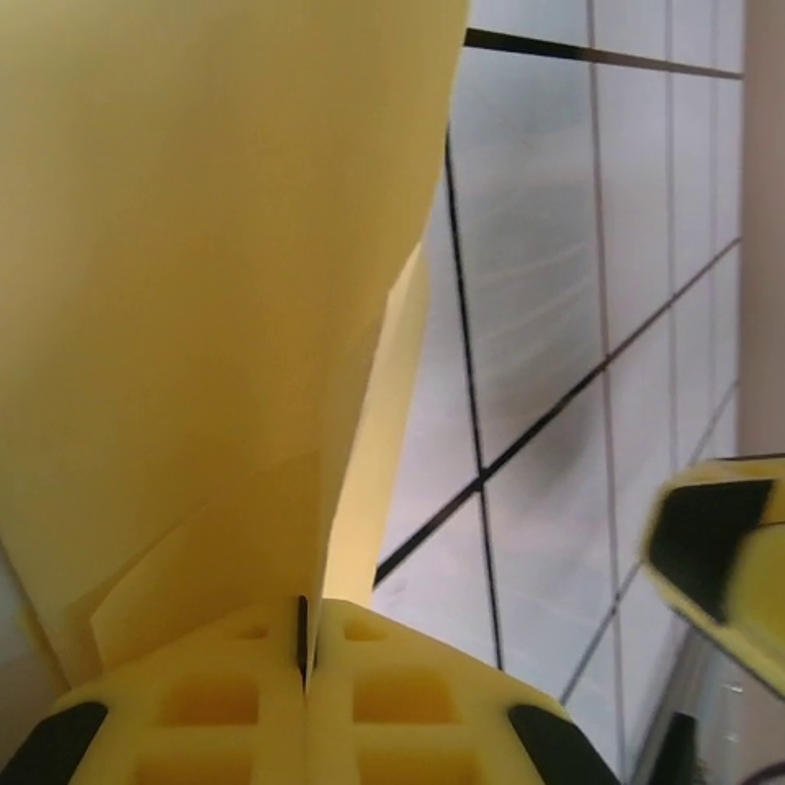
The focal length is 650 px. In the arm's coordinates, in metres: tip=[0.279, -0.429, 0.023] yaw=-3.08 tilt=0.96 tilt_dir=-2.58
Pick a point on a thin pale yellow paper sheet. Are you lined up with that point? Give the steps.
Thin pale yellow paper sheet: at (139, 216)
Going straight down, the gripper lands at: (252, 613)
Gap right in the image ≈ -0.021 m
Gap up in the image ≈ 0.057 m
Image right, in the arm's axes = (cos(yaw), sin(yaw)) = (cos(-3.08), sin(-3.08)) = (-0.998, -0.062)
Image up, in the arm's axes = (-sin(yaw), cos(yaw)) = (0.062, -0.998)
Move = gap right × image right + gap up × image up = -0.021 × (-0.998, -0.062) + 0.057 × (0.062, -0.998) = (0.024, -0.056) m
Target = tip + move = (0.279, -0.429) + (0.024, -0.056) = (0.303, -0.485) m
Length of the move = √(0.024² + (-0.056)²) = 0.061 m
Lined up (within 0.02 m)? 0.061 ≥ 0.02, so no
